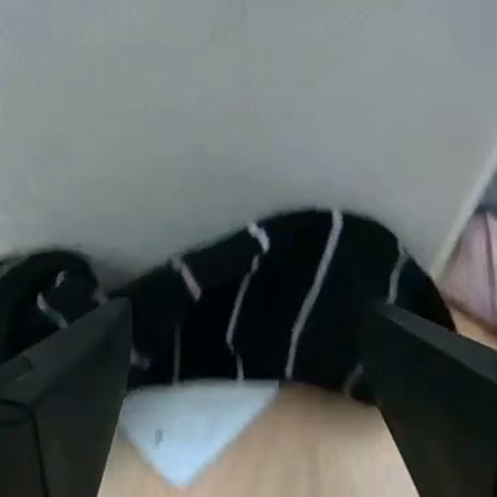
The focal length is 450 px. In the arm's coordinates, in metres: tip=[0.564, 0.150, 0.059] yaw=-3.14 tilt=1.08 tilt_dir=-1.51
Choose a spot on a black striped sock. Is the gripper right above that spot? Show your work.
Black striped sock: pixel (234, 311)
Going straight down, the gripper lands at: (246, 400)
Error right in the image ≈ -0.002 m
Error up in the image ≈ 0.016 m
Image right, in the arm's axes = (cos(yaw), sin(yaw)) = (cos(-3.14), sin(-3.14)) = (-1.000, -0.002)
Image up, in the arm's axes = (-sin(yaw), cos(yaw)) = (0.002, -1.000)
Move = error right × image right + error up × image up = -0.002 × (-1.000, -0.002) + 0.016 × (0.002, -1.000) = (0.002, -0.016) m
New position = tip + move = (0.564, 0.150) + (0.002, -0.016) = (0.566, 0.134) m
Length of the move = √(0.002² + (-0.016)²) = 0.016 m
Lined up (within 0.02 m)? 0.016 < 0.02, so yes
